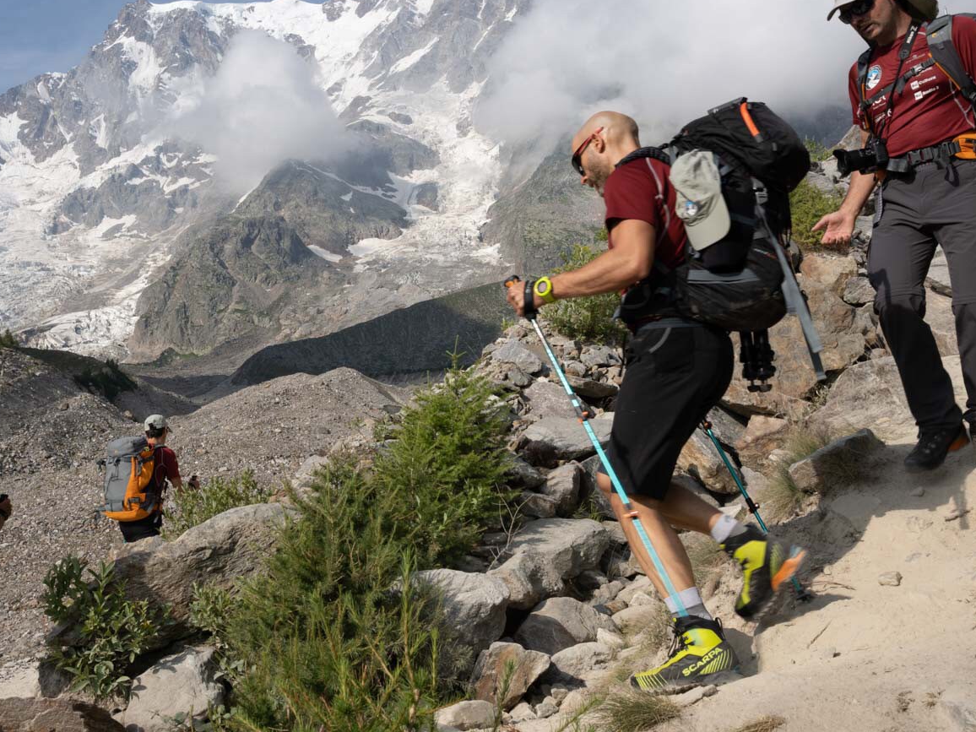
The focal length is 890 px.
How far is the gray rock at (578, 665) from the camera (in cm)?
522.7
